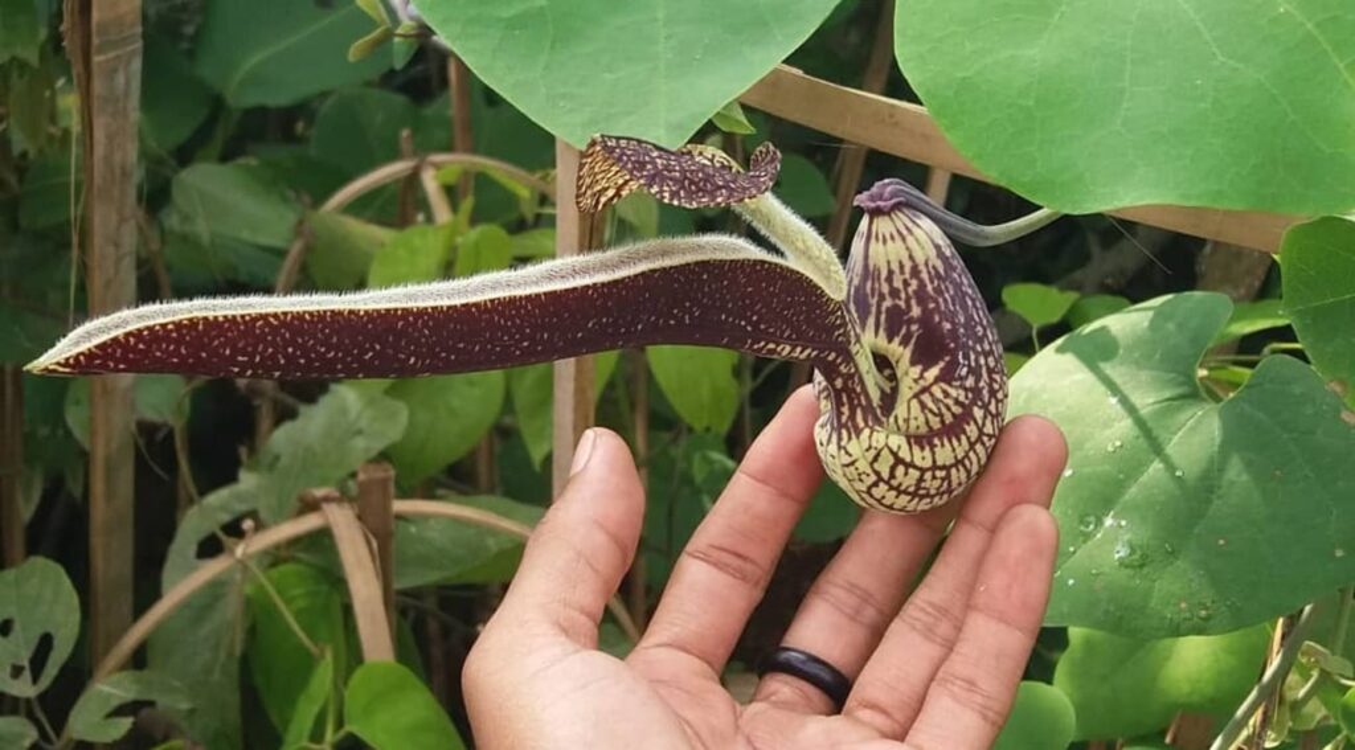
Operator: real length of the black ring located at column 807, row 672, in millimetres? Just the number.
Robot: 23
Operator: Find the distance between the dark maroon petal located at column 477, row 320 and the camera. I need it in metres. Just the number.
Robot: 0.404
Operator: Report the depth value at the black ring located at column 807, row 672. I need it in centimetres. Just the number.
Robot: 54.4
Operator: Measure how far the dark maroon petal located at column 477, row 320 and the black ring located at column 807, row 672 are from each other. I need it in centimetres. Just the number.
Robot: 17.9
